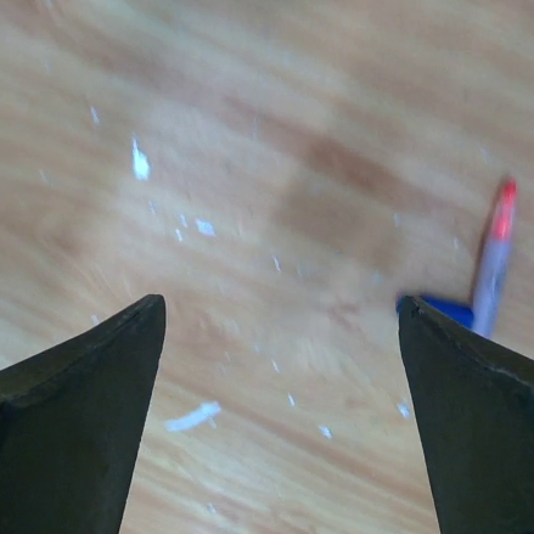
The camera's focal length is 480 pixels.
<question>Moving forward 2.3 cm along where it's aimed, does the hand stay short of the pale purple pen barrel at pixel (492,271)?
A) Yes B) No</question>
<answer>A) Yes</answer>
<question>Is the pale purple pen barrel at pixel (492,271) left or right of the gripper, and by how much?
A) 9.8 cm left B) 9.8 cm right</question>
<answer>B) 9.8 cm right</answer>
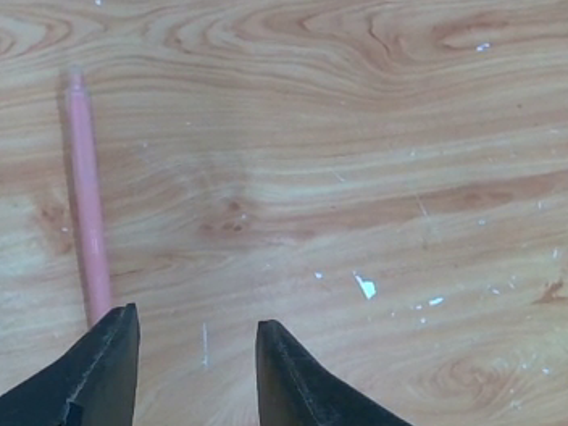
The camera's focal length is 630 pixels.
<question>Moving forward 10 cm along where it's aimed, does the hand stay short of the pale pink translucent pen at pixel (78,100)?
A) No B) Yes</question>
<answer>B) Yes</answer>
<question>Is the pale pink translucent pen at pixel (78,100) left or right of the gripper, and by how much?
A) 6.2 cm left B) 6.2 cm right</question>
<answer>A) 6.2 cm left</answer>
